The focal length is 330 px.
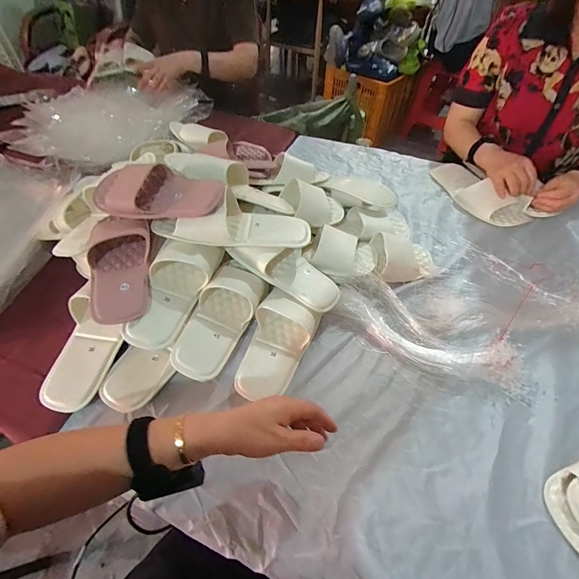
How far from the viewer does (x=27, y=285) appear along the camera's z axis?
620mm

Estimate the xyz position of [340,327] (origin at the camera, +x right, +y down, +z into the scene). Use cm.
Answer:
(8.9, 6.7, 58.4)

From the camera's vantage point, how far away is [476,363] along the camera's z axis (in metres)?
0.523

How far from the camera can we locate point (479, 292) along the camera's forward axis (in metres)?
0.619

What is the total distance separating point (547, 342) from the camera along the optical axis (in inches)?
22.34

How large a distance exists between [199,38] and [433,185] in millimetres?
1010

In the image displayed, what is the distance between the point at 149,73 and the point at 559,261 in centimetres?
120.9

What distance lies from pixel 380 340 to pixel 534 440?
0.247 m

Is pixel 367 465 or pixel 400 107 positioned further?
pixel 400 107

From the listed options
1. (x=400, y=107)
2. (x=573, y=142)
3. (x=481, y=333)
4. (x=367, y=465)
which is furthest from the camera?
(x=400, y=107)

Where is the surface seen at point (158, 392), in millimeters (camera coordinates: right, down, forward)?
(-196, 154, 501)

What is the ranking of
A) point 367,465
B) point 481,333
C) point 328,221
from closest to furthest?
point 367,465, point 481,333, point 328,221

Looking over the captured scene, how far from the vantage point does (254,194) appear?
2.208 feet

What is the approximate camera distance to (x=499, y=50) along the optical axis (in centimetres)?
80.4

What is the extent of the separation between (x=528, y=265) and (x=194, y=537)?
0.756m

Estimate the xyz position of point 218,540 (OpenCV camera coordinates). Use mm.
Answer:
(-85, 302, 402)

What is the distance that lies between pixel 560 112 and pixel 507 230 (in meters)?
0.335

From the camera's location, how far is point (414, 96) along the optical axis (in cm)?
215.1

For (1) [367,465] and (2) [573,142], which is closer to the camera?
(1) [367,465]

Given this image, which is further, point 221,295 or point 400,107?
point 400,107

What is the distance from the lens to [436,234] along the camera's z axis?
29.08 inches

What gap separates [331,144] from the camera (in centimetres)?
98.1

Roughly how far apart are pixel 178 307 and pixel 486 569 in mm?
517
